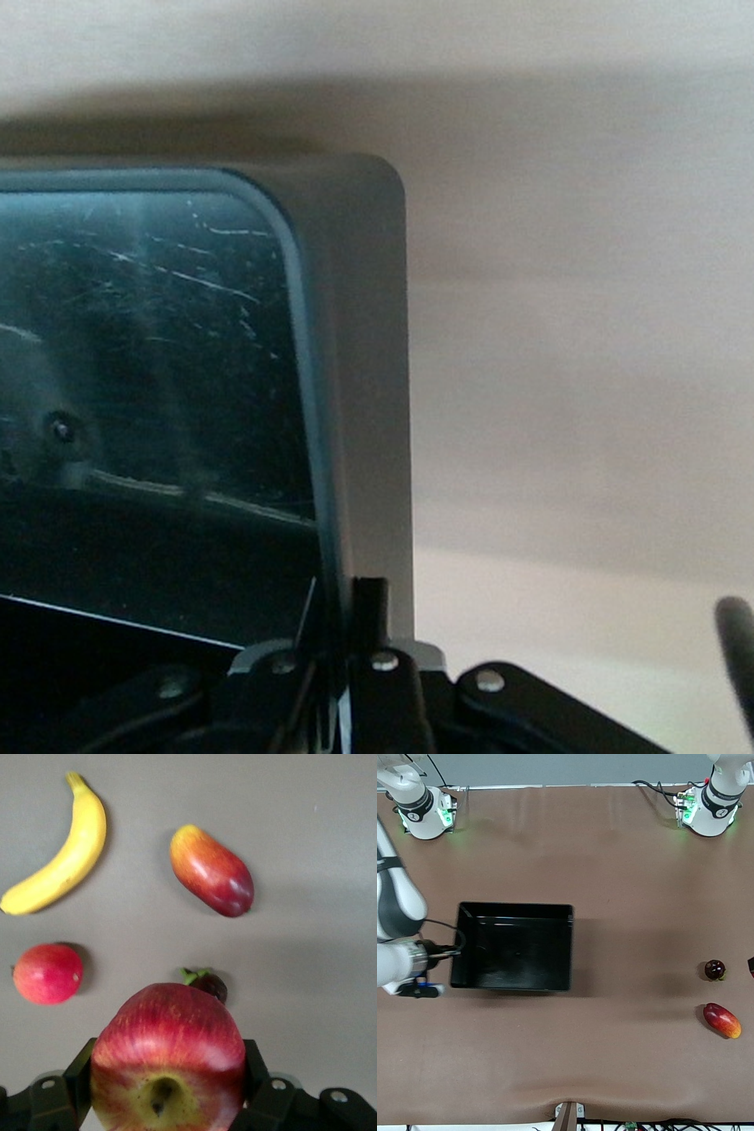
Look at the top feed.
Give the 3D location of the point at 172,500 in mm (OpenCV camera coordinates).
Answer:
(-90, 54, 278)

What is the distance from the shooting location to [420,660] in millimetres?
130

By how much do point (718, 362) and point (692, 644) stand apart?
0.189m

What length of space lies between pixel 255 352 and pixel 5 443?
141mm

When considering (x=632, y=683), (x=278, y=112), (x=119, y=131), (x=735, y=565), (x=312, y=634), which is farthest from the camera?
(x=632, y=683)

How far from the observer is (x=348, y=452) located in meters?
0.133

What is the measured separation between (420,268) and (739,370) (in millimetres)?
146

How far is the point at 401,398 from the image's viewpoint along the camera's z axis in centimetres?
21.0

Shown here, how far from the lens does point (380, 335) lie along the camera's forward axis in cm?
17.2

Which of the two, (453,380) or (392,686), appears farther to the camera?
(453,380)

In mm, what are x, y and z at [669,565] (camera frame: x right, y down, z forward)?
(158, 102, 335)

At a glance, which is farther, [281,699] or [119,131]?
[119,131]

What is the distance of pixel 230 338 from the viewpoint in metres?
0.232

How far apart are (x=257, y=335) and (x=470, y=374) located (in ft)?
0.386

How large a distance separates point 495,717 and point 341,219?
0.096m

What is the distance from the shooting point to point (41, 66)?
0.276m

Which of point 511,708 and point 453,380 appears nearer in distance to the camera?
point 511,708

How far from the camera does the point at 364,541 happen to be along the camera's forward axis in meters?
0.153

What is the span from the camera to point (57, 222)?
22.3 centimetres

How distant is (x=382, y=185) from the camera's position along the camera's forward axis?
19.2 cm

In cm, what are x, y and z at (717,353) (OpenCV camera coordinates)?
(14.7, -1.0, 26.9)

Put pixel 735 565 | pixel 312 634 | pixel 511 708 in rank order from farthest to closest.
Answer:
pixel 735 565
pixel 312 634
pixel 511 708

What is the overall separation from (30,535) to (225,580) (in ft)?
0.338
